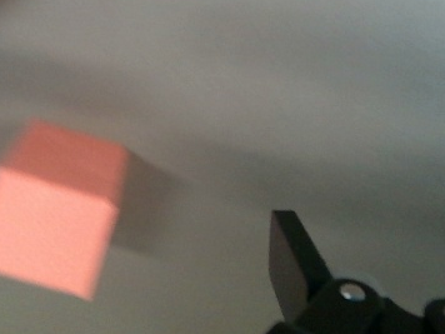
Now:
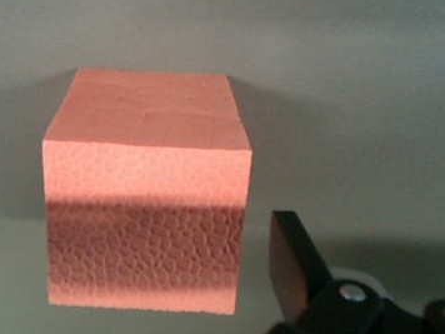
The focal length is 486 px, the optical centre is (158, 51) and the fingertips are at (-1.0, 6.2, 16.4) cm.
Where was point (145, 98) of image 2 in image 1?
[69, 153]
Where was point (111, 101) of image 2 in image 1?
[48, 151]
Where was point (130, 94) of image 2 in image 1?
[61, 148]
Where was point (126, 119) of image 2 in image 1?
[52, 166]
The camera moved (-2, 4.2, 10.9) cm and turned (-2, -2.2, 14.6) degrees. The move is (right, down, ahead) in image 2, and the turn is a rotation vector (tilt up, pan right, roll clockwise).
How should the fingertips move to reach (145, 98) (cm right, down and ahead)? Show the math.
In image 1: (69, 153)
Lens distortion: small
With the camera's turn undone = (69, 153) rotated by (2, 2.2, -14.6) degrees = (115, 152)
Disparity in y = 152 - 98 = 54 px
Pixels from centre = 152 - 51 = 101 px
Depth = (focal length * move down - pixels from centre * move ahead) / disparity = (486 * 4.2 - 101 * 10.9) / 54 = (2041.2 - 1100.9) / 54 = 940.3 / 54 = 17.4 cm
Right of the camera = (x - centre x) * depth / focal length = (145 - 158) * 17.4 / 486 = -0.5 cm
Down from the camera = (y - centre y) * depth / focal length = (98 - 51) * 17.4 / 486 = 1.7 cm
From the fingertips = (right, down, depth) - fingertips = (-0.5, 1.7, 17.4) - (-1.0, 6.2, 16.4) = (0.5, -4.5, 1.0) cm
Would the fingertips close on that exact spot? no
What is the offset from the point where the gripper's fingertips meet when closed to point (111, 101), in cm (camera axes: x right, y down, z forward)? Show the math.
In image 1: (48, 151)
Lens distortion: small
With the camera's turn undone = (48, 151) rotated by (2, 2.2, -14.6) degrees = (94, 155)
Disparity in y = 155 - 101 = 54 px
Pixels from centre = 155 - 51 = 104 px
Depth = (focal length * move down - pixels from centre * move ahead) / disparity = (486 * 4.2 - 104 * 10.9) / 54 = (2041.2 - 1133.6) / 54 = 907.6 / 54 = 16.8 cm
Right of the camera = (x - centre x) * depth / focal length = (111 - 158) * 16.8 / 486 = -1.6 cm
Down from the camera = (y - centre y) * depth / focal length = (101 - 51) * 16.8 / 486 = 1.7 cm
From the fingertips = (right, down, depth) - fingertips = (-1.6, 1.7, 16.8) - (-1.0, 6.2, 16.4) = (-0.6, -4.5, 0.4) cm
Would the fingertips close on that exact spot? no
